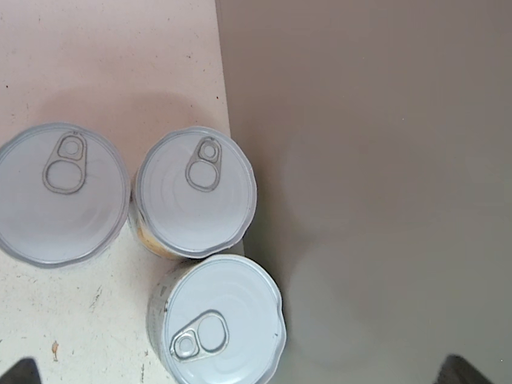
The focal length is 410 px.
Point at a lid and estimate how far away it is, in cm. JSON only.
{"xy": [57, 175], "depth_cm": 22.0}
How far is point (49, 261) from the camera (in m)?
0.209
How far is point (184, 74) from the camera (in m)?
0.329
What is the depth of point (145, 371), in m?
0.266
